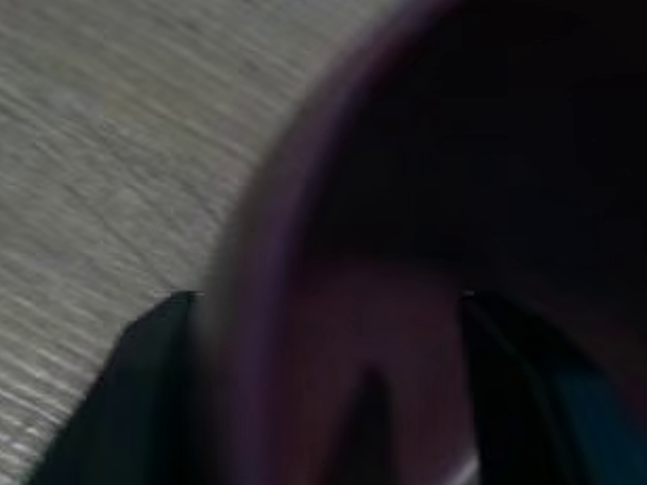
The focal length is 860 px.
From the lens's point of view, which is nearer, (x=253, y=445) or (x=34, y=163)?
(x=253, y=445)

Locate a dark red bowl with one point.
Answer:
(578, 325)

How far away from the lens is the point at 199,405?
0.076 metres

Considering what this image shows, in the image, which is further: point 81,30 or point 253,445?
point 81,30

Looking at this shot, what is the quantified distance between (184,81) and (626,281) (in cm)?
7.8

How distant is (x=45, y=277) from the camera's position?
12.5cm

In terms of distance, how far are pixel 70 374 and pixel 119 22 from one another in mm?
60

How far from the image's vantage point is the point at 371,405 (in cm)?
10.5

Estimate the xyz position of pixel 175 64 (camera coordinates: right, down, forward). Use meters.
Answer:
(-0.025, -0.030, 0.144)

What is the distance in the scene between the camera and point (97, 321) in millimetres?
126

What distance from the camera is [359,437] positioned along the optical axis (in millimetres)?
104

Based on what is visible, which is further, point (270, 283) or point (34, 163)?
point (34, 163)

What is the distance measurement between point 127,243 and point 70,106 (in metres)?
0.025

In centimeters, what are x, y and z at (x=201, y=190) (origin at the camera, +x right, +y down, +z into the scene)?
(-2.0, -0.8, 13.7)

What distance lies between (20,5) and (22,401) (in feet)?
0.213

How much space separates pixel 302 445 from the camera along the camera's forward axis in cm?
10.0

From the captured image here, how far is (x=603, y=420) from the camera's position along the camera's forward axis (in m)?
0.090

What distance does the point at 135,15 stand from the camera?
0.144 meters
